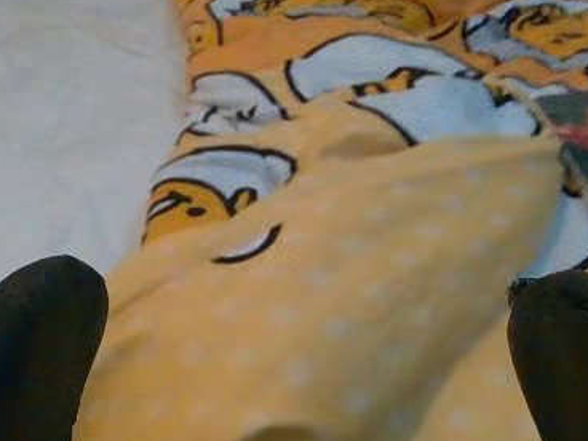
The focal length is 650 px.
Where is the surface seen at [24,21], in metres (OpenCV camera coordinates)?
(-0.384, -0.284, 0.920)

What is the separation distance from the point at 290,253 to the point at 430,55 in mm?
302

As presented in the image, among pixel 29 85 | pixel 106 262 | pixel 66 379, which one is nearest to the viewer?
pixel 66 379

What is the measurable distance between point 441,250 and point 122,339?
16.3 centimetres

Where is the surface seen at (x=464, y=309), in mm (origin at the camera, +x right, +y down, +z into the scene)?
(81, 43, 318)

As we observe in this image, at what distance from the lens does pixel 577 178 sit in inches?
16.38

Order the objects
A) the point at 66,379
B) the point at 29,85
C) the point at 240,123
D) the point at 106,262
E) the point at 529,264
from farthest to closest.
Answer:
1. the point at 29,85
2. the point at 240,123
3. the point at 106,262
4. the point at 529,264
5. the point at 66,379

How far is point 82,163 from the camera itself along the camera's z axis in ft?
1.762

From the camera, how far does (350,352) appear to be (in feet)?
0.910

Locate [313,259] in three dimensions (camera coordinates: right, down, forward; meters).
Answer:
(0.009, 0.019, 0.311)

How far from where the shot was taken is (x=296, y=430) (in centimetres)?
25.1

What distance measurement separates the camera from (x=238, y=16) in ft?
2.068

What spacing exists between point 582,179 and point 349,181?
15.4 cm

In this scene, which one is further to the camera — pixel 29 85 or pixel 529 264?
pixel 29 85

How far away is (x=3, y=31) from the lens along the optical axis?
35.11 inches

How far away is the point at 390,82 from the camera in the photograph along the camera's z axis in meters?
0.484

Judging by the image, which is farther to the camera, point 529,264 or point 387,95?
point 387,95

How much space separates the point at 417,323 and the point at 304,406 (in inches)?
2.86

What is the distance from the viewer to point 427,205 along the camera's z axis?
345mm

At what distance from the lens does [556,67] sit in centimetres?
58.2

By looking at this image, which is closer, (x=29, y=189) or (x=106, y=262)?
(x=106, y=262)

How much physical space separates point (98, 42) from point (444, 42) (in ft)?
1.390

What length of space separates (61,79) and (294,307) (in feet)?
1.748
